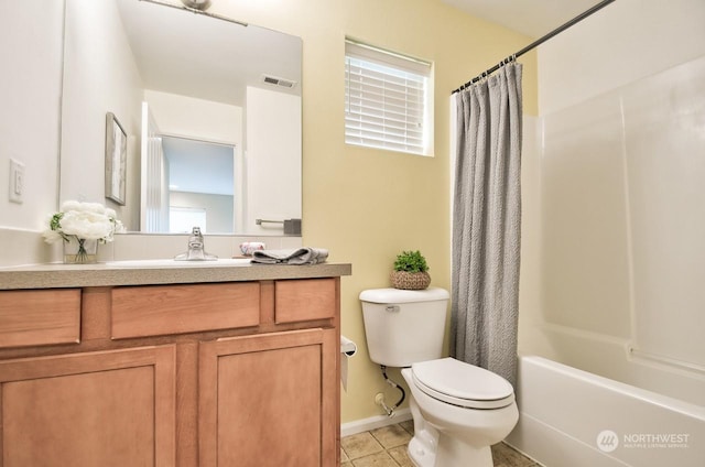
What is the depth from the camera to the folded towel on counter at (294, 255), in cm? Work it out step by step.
Edge pixels: (252, 256), (328, 256)
Actual size across the view ≈ 23.5 cm
Size in the image = 328 - 252 = 76 px
Focal length ≈ 330 px
Depth = focal length · actual size / size in the image = 330 · 23.5 / 76 = 102.0 cm
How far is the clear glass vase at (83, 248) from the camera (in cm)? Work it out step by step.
Edge pixels: (62, 250), (98, 250)
Actual size across the view ≈ 12.5 cm
Size in the image = 98 - 62 = 36 px
Depth = focal length · actual size / size in the image = 330 · 12.5 / 36 = 114.6 cm
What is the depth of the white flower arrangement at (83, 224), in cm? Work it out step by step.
Edge pixels: (43, 232), (125, 231)
Actual size across the view ≈ 26.4 cm
Size in the image = √((125 - 43)² + (232 - 231)²) = 82 px
Depth = focal length · actual size / size in the image = 330 · 26.4 / 82 = 106.2 cm
